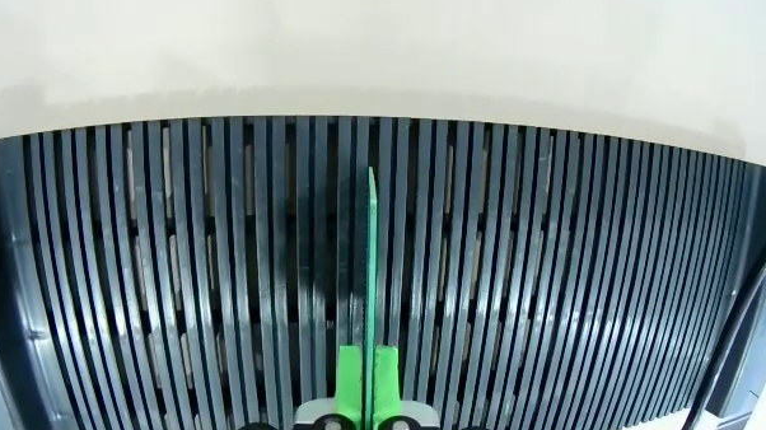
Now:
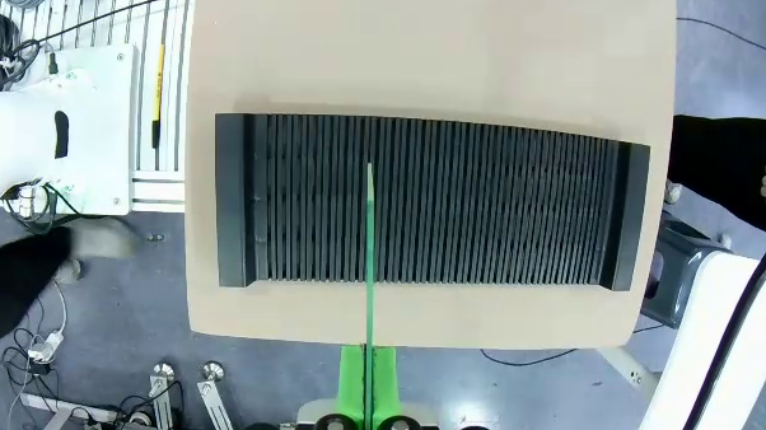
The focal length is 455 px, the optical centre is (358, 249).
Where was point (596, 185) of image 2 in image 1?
[718, 249]
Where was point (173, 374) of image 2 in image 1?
hidden
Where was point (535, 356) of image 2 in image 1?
hidden
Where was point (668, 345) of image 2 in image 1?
hidden
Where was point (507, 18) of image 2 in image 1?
out of view
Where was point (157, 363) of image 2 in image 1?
hidden
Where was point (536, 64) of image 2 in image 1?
[628, 10]
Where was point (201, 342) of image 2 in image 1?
hidden
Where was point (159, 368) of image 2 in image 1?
hidden
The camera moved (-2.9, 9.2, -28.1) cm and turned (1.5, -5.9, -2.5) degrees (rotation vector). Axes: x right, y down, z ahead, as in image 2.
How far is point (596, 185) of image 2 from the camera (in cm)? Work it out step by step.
In image 1: (718, 249)
Lens distortion: too large to triangulate
Depth by eye ≈ 48.1 cm
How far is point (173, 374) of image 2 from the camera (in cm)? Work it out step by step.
In image 1: hidden, so can't triangulate
Depth by eye ≈ 149.0 cm
